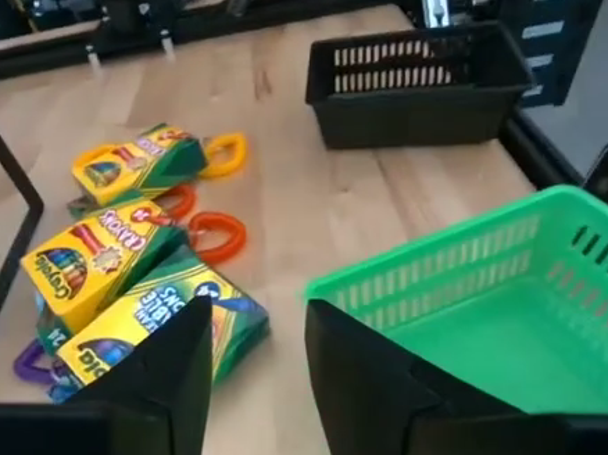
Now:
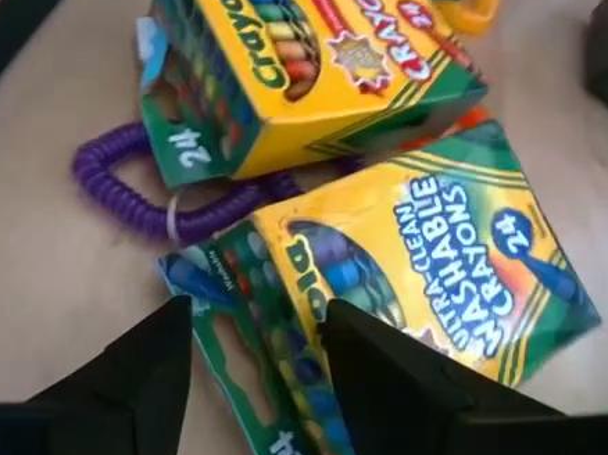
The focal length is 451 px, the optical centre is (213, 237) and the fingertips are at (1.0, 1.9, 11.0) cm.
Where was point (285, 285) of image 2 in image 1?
[75, 373]
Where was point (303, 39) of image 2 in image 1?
[79, 266]
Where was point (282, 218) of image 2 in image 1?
[74, 345]
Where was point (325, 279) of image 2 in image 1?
[104, 361]
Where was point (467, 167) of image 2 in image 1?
[171, 276]
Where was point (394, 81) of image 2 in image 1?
[125, 257]
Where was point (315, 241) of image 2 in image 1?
[95, 348]
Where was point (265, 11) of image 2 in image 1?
[62, 264]
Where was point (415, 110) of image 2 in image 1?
[142, 263]
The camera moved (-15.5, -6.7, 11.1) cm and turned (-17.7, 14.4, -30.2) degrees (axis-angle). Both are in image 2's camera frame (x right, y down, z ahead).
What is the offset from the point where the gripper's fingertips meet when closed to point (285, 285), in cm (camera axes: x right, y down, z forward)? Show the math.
In image 1: (75, 373)
Lens distortion: small
Corrected for the turn = (75, 373) rotated by (17.7, -14.4, 30.2) degrees = (-74, 115)
Parallax in x = -74 − 285 = -359 px
Pixels from centre = -74 − 213 = -287 px
Depth = (focal length × move right − pixels from centre × move ahead) / parallax = (451 × (-15.5) − (-287) × 11.1) / (-359) = (-6990.5 − (-3185.7)) / (-359) = -3804.8 / (-359) = 10.6 cm
Right of the camera = (x − centre x) × depth / focal length = (285 − 213) × 10.6 / 451 = 1.7 cm
Down from the camera = (y − centre y) × depth / focal length = (285 − 237) × 10.6 / 451 = 1.1 cm
From the fingertips = (right, down, depth) − fingertips = (1.7, 1.1, 10.6) − (1.0, 1.9, 11.0) = (0.7, -0.8, -0.4) cm
Is that point where the fingertips would close? yes
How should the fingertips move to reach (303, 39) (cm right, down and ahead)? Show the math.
In image 1: (79, 266)
Lens distortion: small
Corrected for the turn = (79, 266) rotated by (17.7, -14.4, 30.2) degrees = (-20, 6)
Parallax in x = -20 − 303 = -323 px
Pixels from centre = -20 − 213 = -233 px
Depth = (focal length × move right − pixels from centre × move ahead) / parallax = (451 × (-15.5) − (-233) × 11.1) / (-323) = (-6990.5 − (-2586.3)) / (-323) = -4404.2 / (-323) = 13.6 cm
Right of the camera = (x − centre x) × depth / focal length = (303 − 213) × 13.6 / 451 = 2.7 cm
Down from the camera = (y − centre y) × depth / focal length = (39 − 237) × 13.6 / 451 = -6.0 cm
From the fingertips = (right, down, depth) − fingertips = (2.7, -6.0, 13.6) − (1.0, 1.9, 11.0) = (1.7, -7.9, 2.6) cm
Is that point where the fingertips would close? no
